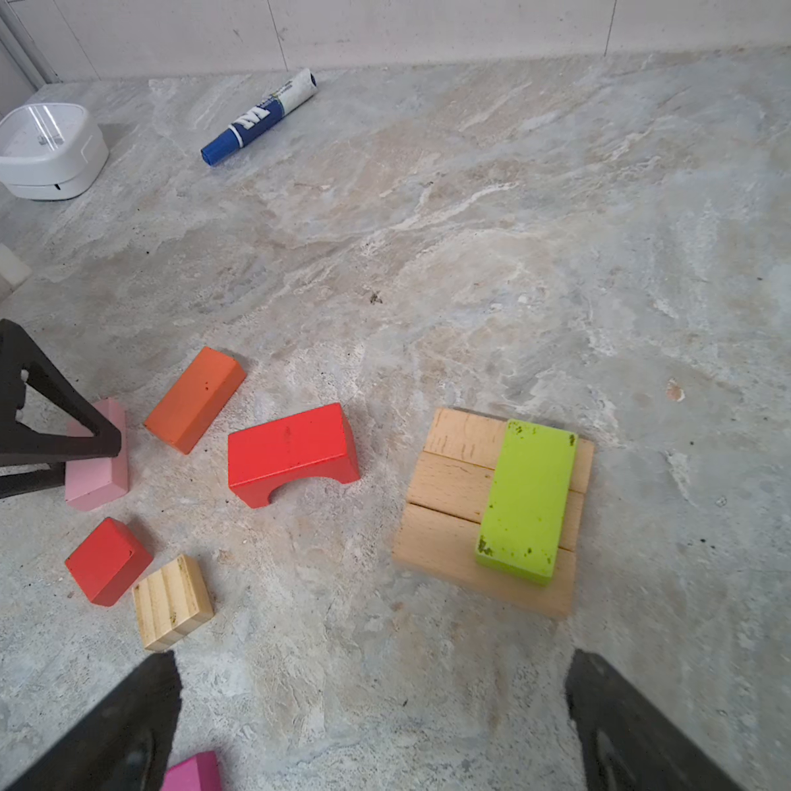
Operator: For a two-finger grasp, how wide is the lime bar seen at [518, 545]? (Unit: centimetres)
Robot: I'd estimate 3.0 centimetres.
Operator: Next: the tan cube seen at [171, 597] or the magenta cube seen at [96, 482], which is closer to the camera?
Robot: Closer: the tan cube
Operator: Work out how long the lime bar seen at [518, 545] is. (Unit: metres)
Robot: Approximately 0.061 metres.
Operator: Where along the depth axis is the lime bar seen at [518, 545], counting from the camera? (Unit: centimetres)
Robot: 17.5 centimetres or so.
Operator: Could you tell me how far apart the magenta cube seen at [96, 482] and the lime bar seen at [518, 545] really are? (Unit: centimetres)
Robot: Just about 22.6 centimetres.
